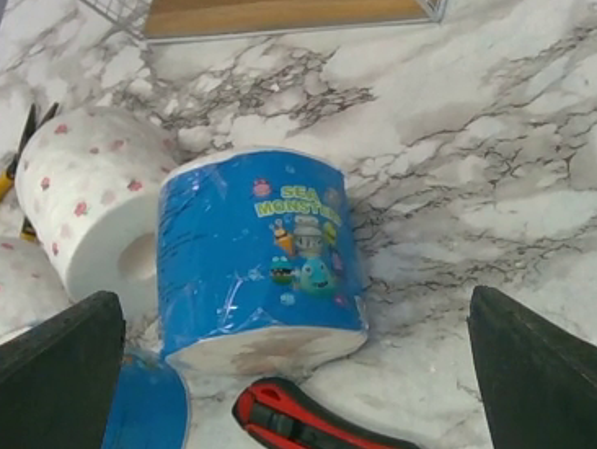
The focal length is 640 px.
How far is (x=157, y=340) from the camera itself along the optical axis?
484 mm

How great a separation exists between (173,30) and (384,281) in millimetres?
312

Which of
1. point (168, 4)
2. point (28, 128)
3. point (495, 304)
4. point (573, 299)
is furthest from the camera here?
point (28, 128)

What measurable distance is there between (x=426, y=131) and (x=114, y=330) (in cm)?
29.0

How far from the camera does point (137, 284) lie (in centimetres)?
44.9

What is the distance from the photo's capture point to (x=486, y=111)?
375 millimetres

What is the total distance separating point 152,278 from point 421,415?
210 mm

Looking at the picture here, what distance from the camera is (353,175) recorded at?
0.420 metres

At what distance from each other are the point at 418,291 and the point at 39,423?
285mm

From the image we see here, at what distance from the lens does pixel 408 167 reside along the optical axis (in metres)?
0.397

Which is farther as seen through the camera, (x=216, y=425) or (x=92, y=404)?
(x=216, y=425)

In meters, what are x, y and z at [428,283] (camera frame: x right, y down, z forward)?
(0.075, 0.034, 0.367)

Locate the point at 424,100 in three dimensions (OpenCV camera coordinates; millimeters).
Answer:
(80, -78, 403)

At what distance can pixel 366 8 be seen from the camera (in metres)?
0.437

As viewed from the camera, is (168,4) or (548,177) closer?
(548,177)

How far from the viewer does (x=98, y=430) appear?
0.134m

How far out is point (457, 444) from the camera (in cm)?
33.2

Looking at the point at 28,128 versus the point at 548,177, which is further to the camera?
the point at 28,128

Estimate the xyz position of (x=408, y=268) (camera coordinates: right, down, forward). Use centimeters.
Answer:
(6.5, 2.6, 37.7)

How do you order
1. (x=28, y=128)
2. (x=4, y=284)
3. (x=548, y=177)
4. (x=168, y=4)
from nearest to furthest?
(x=548, y=177)
(x=4, y=284)
(x=168, y=4)
(x=28, y=128)

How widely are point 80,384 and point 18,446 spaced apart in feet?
0.084

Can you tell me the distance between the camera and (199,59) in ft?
1.790
